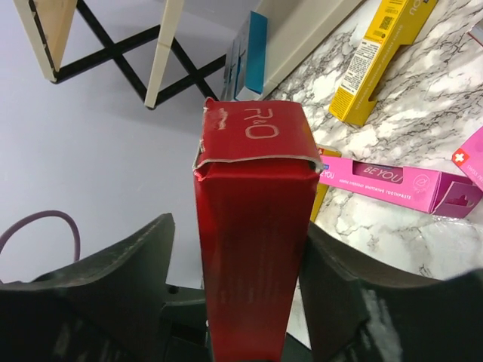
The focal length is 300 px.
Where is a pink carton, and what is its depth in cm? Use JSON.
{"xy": [436, 192], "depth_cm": 21.4}
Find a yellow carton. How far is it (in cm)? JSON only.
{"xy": [398, 22], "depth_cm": 28.1}
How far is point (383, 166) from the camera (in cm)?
28.7
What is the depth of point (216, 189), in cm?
9.0
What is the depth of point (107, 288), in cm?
7.8
